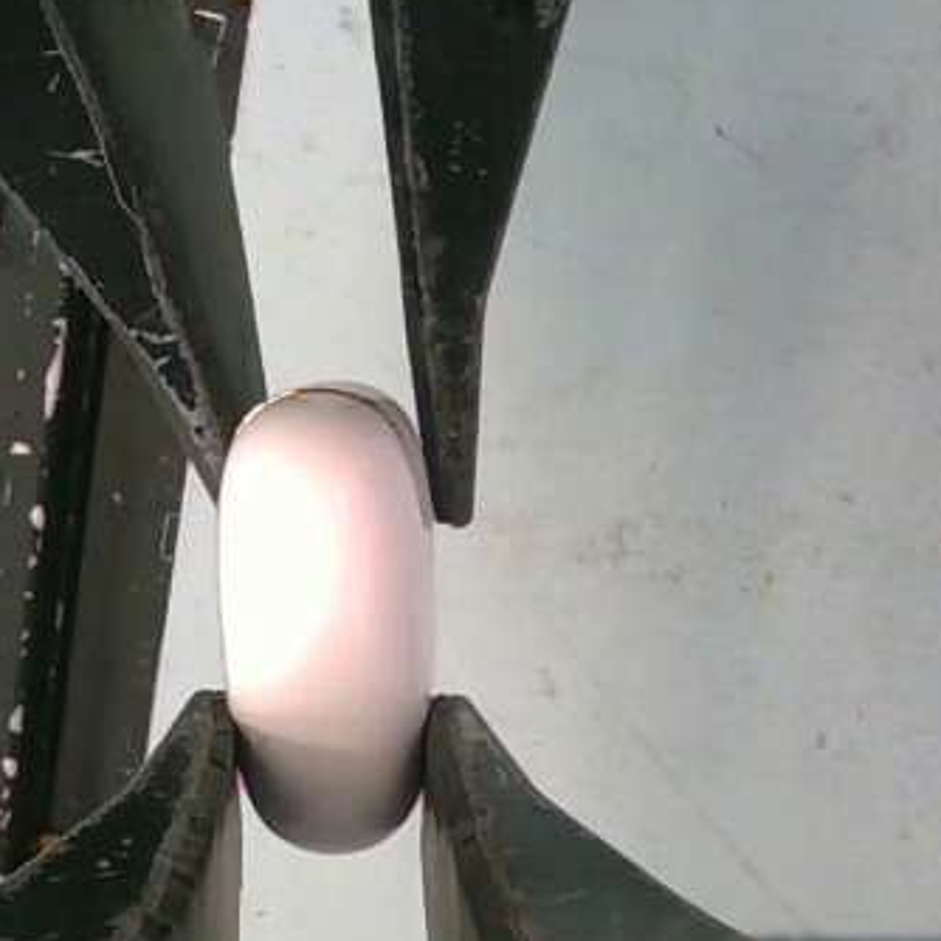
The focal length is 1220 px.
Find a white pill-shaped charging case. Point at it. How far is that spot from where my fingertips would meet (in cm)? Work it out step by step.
Where the fingertips would meet: at (333, 717), depth ≈ 14.9 cm
White pill-shaped charging case: at (325, 483), depth ≈ 13.0 cm
Ahead = object depth − fingertip depth = 13.0 − 14.9 = -1.9 cm
Right of the fingertips ≈ -0.1 cm
Down from the fingertips ≈ -2.7 cm
Straight-line distance = √(ahead² + right² + down²) = √((-1.9)² + (-0.1)² + (-2.7)²) = 3.3 cm
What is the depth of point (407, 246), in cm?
12.5
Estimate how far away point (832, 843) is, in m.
0.30
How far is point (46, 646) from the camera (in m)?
0.32
